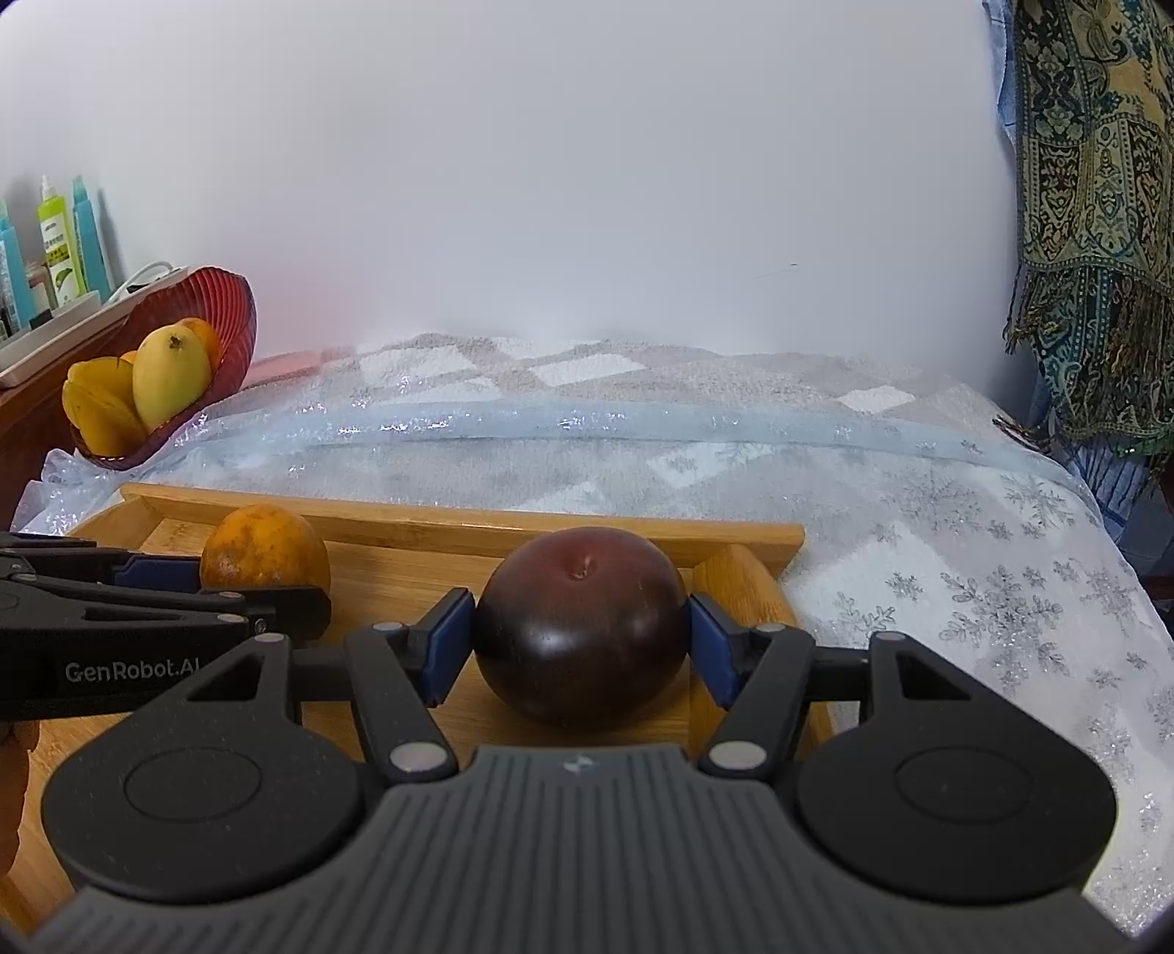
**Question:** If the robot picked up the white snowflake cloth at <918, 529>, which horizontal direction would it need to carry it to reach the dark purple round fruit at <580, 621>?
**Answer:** left

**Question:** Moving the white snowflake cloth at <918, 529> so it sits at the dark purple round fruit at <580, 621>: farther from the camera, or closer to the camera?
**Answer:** closer

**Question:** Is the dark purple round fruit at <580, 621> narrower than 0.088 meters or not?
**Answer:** Yes.

